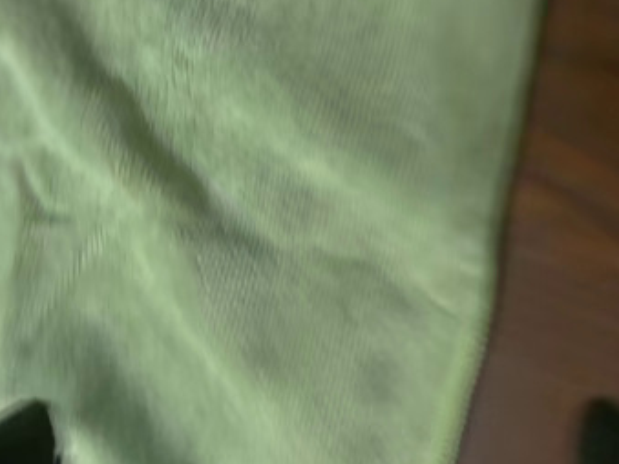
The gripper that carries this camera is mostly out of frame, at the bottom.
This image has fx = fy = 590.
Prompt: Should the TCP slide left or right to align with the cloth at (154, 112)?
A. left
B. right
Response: A

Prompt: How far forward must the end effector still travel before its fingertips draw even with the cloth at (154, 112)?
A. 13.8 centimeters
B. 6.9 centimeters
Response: A

